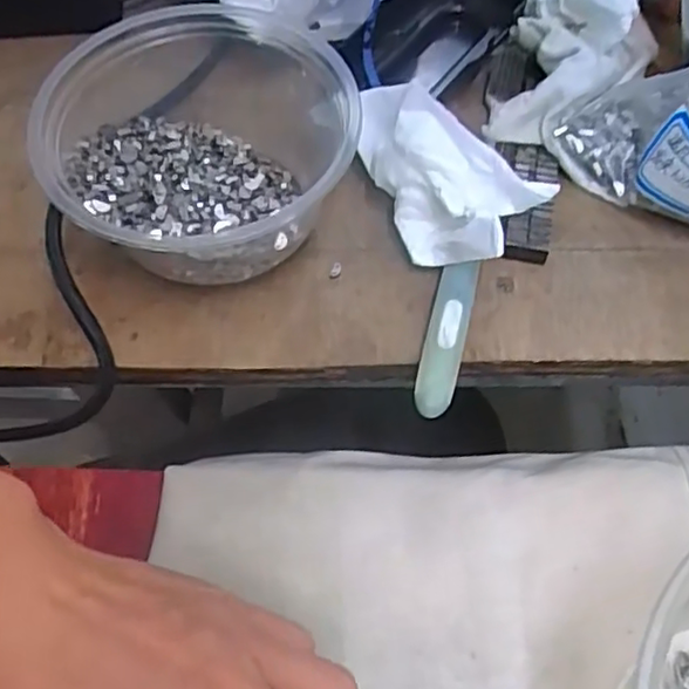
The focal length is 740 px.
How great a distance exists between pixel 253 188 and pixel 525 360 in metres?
0.13

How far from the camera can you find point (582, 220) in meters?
0.31

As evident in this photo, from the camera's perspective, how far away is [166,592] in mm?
222

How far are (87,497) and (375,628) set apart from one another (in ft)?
0.41

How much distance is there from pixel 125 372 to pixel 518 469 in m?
0.16

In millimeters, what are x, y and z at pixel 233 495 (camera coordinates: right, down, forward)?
(-43, 58, 290)

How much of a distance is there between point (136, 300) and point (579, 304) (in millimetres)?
174

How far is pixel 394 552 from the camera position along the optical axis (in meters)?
0.27

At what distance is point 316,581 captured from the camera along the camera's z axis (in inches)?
10.48

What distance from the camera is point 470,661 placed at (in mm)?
254

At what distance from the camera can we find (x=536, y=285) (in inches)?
11.63

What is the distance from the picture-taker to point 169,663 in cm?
19.8

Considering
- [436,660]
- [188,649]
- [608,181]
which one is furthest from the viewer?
[608,181]

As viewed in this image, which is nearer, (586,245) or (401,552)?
(401,552)

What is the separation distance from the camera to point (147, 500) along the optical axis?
0.29 m

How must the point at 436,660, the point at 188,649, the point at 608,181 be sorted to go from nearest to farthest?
the point at 188,649
the point at 436,660
the point at 608,181

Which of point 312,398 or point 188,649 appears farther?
point 312,398

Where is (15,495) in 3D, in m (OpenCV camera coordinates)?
(-0.101, 0.046, 0.232)

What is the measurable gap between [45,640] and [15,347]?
12.5cm

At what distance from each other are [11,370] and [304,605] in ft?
0.46

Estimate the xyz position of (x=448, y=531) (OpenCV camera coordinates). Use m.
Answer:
(0.038, 0.069, 0.274)

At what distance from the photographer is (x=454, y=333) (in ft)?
0.89

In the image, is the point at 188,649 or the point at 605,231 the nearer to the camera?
the point at 188,649
